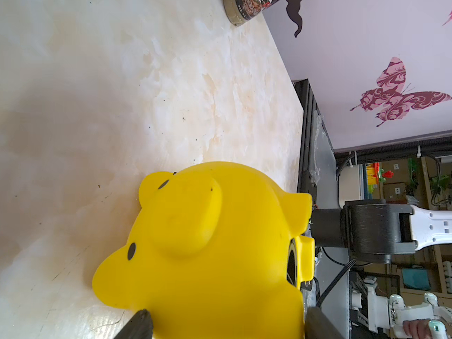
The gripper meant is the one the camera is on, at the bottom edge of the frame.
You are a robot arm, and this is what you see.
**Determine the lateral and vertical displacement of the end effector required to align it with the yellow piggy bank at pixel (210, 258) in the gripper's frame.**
0.2 inches left; 0.8 inches up

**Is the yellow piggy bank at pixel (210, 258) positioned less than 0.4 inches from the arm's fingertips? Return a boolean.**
false

